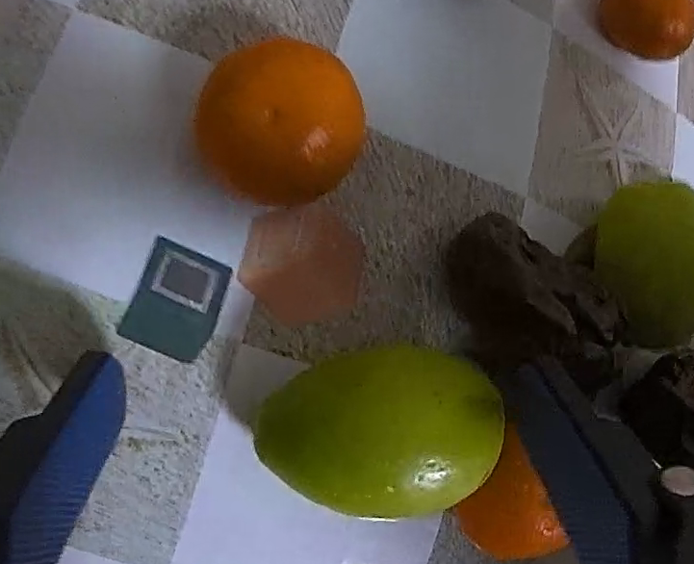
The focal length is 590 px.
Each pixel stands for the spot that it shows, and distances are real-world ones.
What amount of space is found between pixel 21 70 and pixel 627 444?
0.147m

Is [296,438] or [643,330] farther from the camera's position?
[643,330]

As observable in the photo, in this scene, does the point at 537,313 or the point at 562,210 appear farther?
the point at 562,210

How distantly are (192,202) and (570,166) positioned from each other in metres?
0.115

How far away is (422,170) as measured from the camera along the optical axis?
15.4 centimetres

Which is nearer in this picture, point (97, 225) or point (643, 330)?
point (97, 225)

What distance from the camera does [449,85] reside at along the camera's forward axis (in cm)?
15.8

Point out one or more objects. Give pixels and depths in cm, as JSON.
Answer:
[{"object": "orange", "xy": [507, 507], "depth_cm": 13.1}]

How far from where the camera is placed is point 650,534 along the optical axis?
69 millimetres

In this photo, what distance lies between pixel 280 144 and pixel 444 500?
0.081 meters

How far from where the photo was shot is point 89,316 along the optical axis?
0.123 metres

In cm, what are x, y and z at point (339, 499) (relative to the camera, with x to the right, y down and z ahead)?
(-0.1, 4.5, 11.6)

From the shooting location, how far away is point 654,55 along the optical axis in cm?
17.4

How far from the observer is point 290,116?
4.38 inches

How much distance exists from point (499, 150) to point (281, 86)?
7.8cm

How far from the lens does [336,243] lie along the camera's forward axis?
0.145 metres

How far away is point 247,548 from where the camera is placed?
0.135 m

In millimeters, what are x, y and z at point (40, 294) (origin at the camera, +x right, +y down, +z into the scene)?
(-68, 4, 119)
